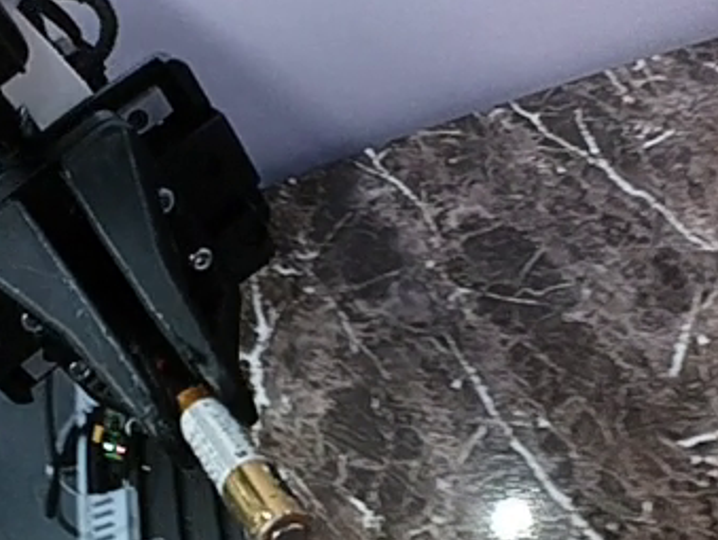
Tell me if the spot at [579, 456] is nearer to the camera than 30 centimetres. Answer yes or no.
No
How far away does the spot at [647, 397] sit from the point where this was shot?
The spot at [647, 397] sits about 47.6 centimetres away.
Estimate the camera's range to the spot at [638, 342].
Looks like 50.8 centimetres.
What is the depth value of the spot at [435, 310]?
Roughly 57.4 centimetres from the viewpoint.
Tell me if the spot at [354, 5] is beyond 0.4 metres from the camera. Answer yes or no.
Yes
